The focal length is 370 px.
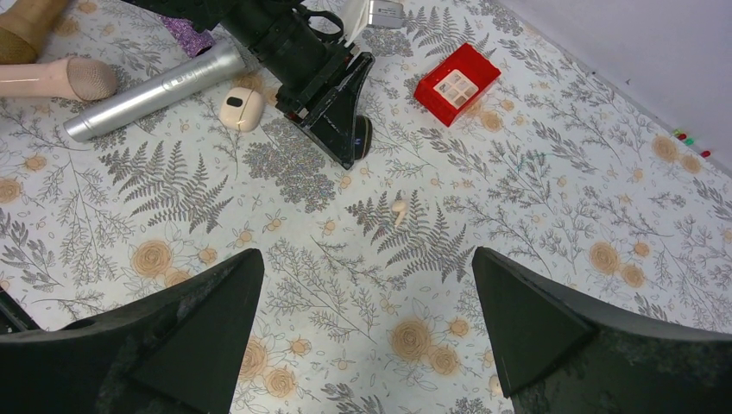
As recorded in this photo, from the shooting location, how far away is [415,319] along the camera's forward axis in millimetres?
409

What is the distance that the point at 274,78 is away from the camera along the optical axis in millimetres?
478

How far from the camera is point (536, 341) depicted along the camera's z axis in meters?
0.094

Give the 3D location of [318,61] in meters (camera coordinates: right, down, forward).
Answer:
(-0.049, -0.144, 0.357)

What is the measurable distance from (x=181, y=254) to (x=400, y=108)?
316 mm

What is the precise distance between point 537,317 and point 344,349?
12.89 inches

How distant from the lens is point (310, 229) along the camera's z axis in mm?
425

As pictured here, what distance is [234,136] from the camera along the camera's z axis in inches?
17.65

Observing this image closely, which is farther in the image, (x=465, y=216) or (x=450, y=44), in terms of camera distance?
(x=450, y=44)

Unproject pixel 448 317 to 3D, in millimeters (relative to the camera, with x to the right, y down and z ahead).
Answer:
(88, 118, 414)

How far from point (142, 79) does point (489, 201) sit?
45.5cm

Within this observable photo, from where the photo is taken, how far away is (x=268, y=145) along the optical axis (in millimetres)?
450

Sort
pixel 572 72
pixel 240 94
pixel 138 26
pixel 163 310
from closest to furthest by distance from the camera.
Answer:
1. pixel 163 310
2. pixel 240 94
3. pixel 138 26
4. pixel 572 72

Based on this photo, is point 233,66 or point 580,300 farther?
point 233,66

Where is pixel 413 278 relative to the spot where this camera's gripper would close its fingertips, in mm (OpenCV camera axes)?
(50, 57, 273)

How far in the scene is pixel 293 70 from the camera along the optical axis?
353 millimetres

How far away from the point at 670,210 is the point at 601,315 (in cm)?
54.2

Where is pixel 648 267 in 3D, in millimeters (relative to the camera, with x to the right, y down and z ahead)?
(350, 71, 463)

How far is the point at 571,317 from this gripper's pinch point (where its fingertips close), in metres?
0.083

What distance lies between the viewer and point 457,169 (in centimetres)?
47.1

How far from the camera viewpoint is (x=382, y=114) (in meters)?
0.482

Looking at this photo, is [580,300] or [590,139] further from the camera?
[590,139]

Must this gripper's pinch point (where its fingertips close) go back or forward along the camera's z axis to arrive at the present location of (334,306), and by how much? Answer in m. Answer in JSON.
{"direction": "forward", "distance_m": 0.254}

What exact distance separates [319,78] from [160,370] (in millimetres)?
320

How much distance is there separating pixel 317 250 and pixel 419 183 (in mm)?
149

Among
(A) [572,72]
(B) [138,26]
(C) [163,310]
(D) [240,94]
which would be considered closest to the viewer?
(C) [163,310]

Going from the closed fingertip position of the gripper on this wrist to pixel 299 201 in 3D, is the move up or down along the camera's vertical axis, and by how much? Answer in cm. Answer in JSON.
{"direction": "up", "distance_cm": 3.0}
